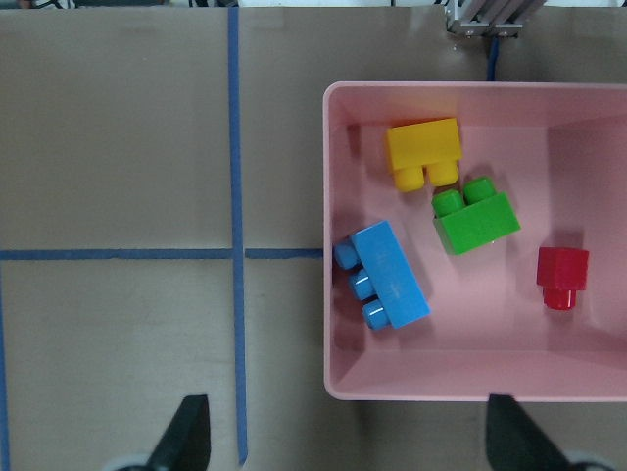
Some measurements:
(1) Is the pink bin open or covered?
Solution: Open at the top
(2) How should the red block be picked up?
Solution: Grip opposite sides and lift straight up
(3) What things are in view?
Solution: A pink bin holding yellow, green, blue and red toy blocks sits on a surface marked with blue tape, with dark gripper fingers at the bottom edge.
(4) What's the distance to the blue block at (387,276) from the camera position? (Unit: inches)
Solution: 16.2 inches
